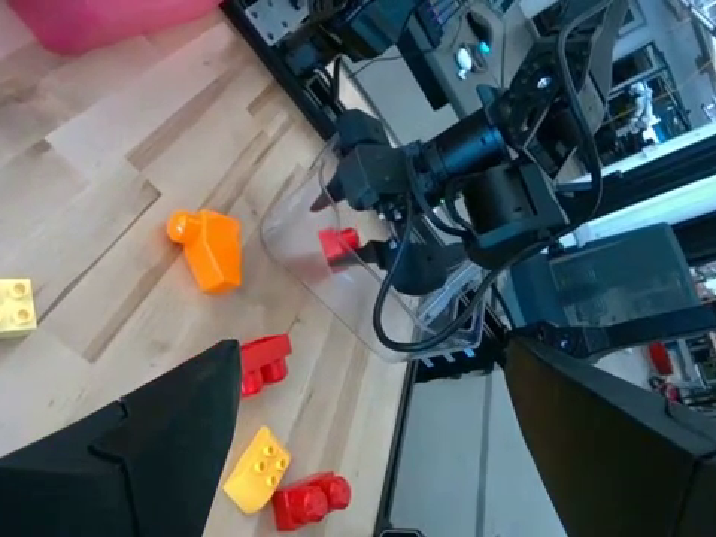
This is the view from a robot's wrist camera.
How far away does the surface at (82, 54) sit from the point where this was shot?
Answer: Roughly 39.5 cm.
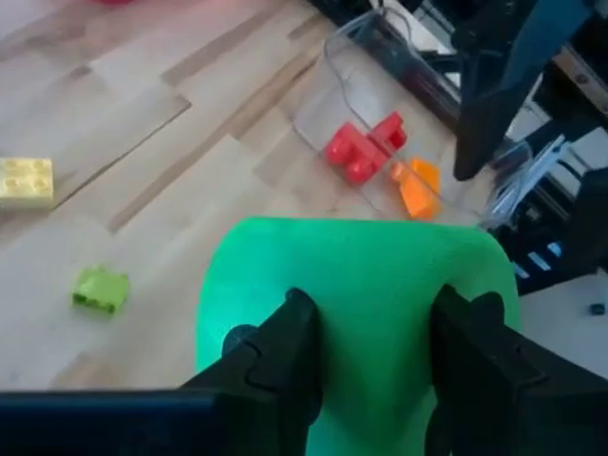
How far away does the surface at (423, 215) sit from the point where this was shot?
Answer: Roughly 48.2 cm.
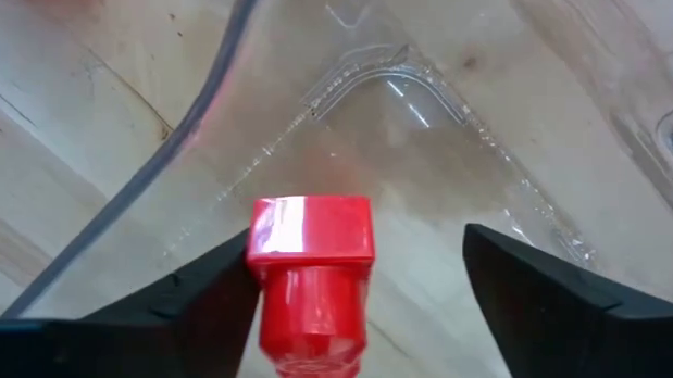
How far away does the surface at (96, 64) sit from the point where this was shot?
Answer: Roughly 13.5 cm.
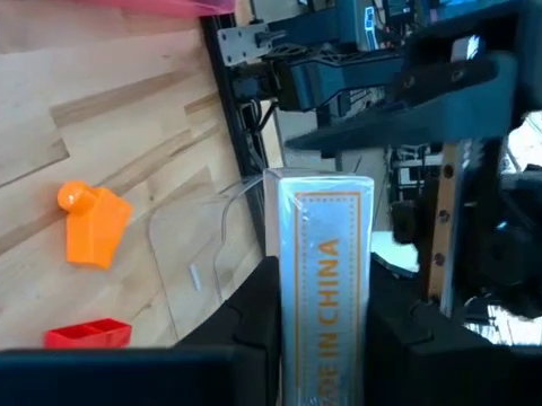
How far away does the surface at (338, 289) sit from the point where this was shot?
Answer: Roughly 7.2 cm.
